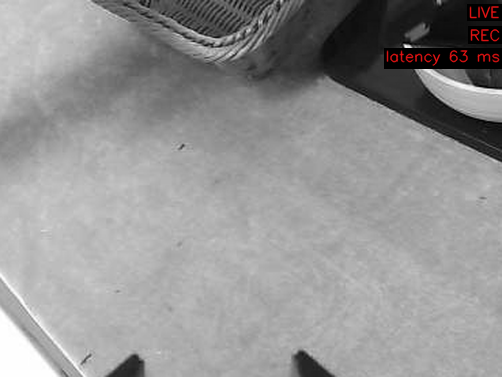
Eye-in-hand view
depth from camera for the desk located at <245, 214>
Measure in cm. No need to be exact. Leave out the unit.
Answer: 38
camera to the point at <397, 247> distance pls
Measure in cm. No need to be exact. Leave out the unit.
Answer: 35
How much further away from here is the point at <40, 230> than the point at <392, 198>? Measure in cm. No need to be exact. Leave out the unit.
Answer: 7
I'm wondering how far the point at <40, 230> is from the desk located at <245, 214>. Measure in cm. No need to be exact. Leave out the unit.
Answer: 15
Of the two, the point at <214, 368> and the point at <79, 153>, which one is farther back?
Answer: point at <79, 153>
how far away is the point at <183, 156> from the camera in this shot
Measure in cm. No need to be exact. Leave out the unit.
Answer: 43
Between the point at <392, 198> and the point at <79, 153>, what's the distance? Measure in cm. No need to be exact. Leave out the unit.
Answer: 23
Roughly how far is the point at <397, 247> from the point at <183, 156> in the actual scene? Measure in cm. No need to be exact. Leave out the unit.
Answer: 16
